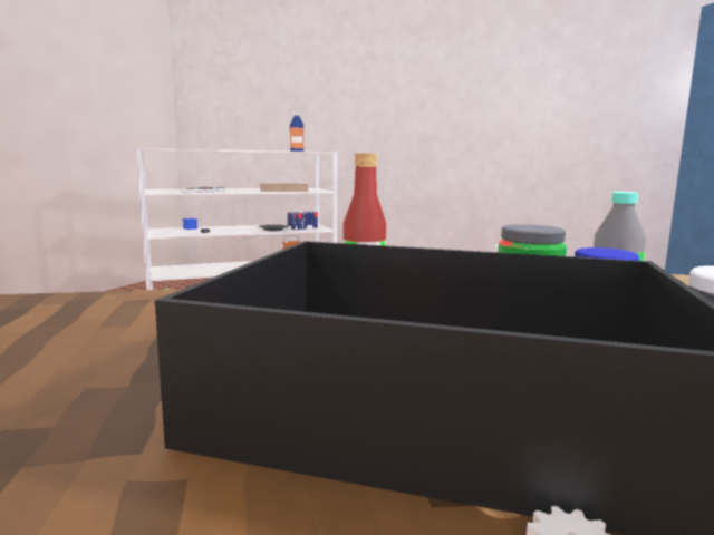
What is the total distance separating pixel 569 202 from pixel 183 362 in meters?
2.721

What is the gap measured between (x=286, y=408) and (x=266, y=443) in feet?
0.111

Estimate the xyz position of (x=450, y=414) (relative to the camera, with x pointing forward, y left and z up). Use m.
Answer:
(0.331, -0.060, -0.094)

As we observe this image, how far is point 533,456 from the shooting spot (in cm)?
32.1

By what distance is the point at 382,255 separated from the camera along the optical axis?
0.628m

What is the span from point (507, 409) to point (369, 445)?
3.78 inches

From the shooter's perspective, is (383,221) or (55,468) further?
(383,221)

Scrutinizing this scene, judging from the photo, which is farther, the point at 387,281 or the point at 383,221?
the point at 383,221

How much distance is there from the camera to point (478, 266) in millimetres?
599

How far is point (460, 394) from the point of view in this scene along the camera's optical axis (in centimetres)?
32.6

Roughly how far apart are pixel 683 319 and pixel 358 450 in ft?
0.970

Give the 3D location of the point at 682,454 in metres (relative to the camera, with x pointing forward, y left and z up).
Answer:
(0.297, -0.188, -0.108)

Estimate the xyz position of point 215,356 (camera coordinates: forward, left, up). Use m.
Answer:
(0.371, 0.102, -0.064)

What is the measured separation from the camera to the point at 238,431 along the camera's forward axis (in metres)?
0.378

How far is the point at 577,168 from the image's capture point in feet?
8.879

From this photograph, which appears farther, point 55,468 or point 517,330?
point 517,330

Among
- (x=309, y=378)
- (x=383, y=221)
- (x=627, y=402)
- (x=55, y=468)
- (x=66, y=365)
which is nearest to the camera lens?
(x=627, y=402)

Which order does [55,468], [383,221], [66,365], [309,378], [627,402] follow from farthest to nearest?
[383,221] > [66,365] > [55,468] > [309,378] > [627,402]

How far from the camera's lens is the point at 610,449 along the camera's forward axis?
0.308 m

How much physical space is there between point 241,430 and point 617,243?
1.718 ft

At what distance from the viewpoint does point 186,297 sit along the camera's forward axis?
0.404 metres

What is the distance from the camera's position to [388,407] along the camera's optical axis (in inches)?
13.45

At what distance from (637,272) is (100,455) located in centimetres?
54.2
